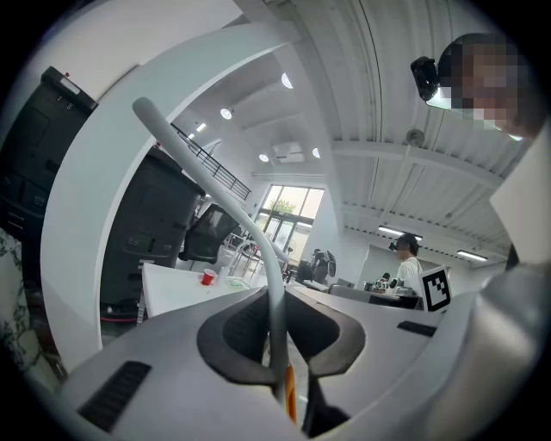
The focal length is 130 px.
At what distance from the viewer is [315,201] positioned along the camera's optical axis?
5.53 m

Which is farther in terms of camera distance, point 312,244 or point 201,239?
point 312,244

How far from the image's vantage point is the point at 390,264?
3675 millimetres

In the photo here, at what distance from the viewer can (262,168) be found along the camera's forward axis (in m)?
6.98

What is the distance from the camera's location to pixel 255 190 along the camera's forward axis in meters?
6.96

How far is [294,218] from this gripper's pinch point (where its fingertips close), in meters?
5.63

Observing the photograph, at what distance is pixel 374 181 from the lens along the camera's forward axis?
6.597ft

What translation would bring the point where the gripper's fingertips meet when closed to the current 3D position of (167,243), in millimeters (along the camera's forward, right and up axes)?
(562, -679, -80)

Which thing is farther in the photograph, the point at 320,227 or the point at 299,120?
the point at 320,227

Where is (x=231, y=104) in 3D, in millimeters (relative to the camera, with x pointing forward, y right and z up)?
(4066, -1774, 4781)

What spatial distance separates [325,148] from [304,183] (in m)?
4.42

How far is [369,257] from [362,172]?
11.716ft

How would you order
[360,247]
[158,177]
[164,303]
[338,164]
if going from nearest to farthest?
1. [164,303]
2. [158,177]
3. [338,164]
4. [360,247]

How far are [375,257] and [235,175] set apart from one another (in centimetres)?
740.2

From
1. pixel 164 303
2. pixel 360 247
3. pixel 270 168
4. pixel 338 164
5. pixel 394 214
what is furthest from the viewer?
pixel 270 168

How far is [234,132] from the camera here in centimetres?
564.6

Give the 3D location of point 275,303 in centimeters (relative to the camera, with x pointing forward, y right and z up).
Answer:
(9.0, 0.1, -6.3)

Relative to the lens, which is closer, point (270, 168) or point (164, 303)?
point (164, 303)

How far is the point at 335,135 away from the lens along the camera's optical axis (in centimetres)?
157.7

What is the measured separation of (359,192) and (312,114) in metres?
2.05

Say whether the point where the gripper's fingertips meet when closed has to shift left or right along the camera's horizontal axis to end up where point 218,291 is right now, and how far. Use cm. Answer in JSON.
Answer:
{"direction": "left", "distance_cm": 33.0}

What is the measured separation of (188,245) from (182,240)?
279 mm

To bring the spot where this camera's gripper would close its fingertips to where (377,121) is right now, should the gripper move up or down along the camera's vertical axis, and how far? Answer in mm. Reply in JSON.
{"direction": "up", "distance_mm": 1259}

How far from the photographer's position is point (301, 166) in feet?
18.93

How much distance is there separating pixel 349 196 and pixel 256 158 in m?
5.69

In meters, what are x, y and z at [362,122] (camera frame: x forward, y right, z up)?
(1.196, 1.080, 1.233)

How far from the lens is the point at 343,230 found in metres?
4.67
